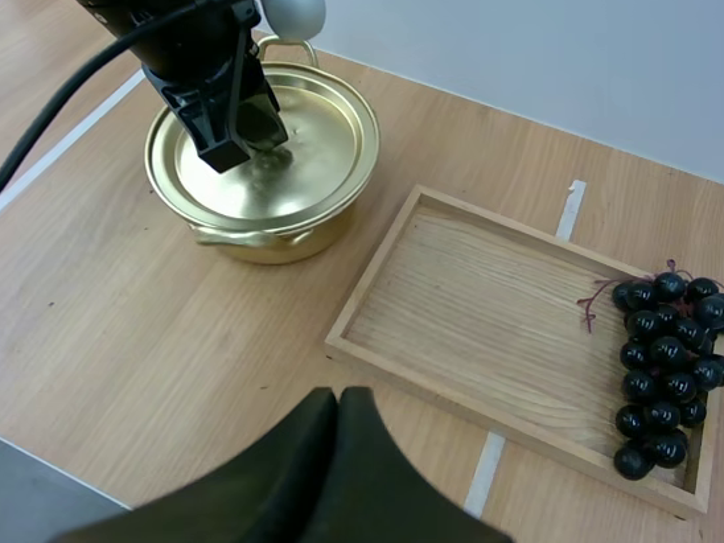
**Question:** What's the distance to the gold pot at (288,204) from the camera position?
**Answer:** 35.3 cm

